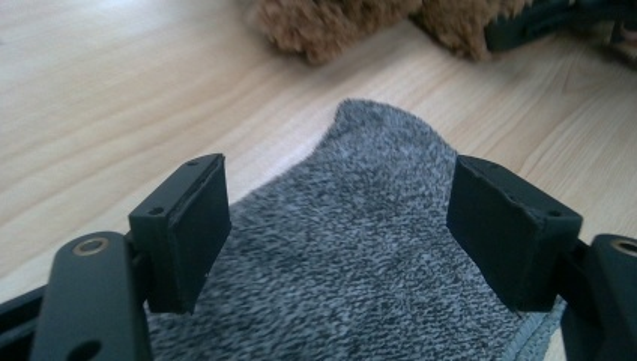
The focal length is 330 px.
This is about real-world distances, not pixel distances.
How far is point (247, 51) from point (451, 75)?
129 millimetres
I'd like to know the distance between the grey cloth at (353, 256) and point (386, 188).
35 millimetres
Point (564, 235) vs point (386, 188): is the first one nearer the camera?
Yes
how far is point (26, 145) from point (564, 235) in real life
195 millimetres
